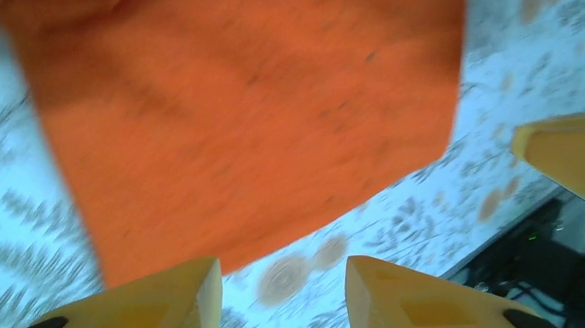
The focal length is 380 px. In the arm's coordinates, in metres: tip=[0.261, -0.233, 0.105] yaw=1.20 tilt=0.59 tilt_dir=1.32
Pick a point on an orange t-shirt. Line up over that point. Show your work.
Orange t-shirt: pixel (255, 77)
Going straight down, the gripper lands at: (173, 156)
Offset right in the image ~ 0.042 m
Offset up in the image ~ 0.028 m
Image right, in the arm's axes = (cos(yaw), sin(yaw)) = (cos(1.20), sin(1.20)) = (0.362, 0.932)
Image up, in the arm's axes = (-sin(yaw), cos(yaw)) = (-0.932, 0.362)
Move = offset right * image right + offset up * image up = 0.042 * (0.362, 0.932) + 0.028 * (-0.932, 0.362) = (-0.011, 0.049) m
Goal = tip + move = (0.261, -0.233) + (-0.011, 0.049) = (0.250, -0.184) m
Distance to move = sqrt((-0.011)**2 + 0.049**2) = 0.050 m
Lined up already (within 0.02 m)? 0.050 >= 0.02, so no
